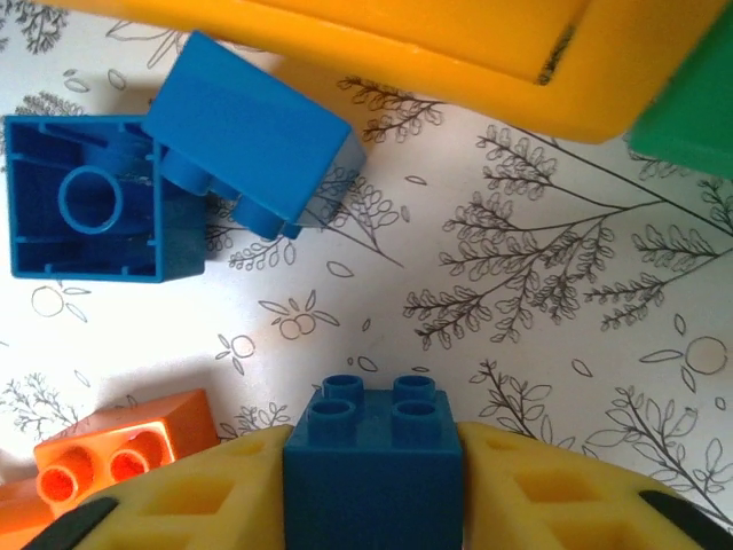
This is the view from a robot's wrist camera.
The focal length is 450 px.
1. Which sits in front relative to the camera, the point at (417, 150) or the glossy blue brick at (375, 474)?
Going with the glossy blue brick at (375, 474).
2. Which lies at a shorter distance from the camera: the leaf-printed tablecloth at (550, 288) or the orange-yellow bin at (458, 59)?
The orange-yellow bin is in front.
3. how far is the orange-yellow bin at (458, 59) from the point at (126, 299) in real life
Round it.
About 0.09 metres apart.
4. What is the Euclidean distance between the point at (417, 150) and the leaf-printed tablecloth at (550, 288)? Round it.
I'd say 0.04 metres.
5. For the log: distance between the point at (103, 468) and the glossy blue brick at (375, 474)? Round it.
approx 0.06 metres
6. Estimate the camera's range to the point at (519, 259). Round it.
Estimated at 0.10 metres.
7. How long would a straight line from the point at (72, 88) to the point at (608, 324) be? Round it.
Around 0.14 metres, point to point.
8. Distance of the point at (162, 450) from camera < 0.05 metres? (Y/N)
N
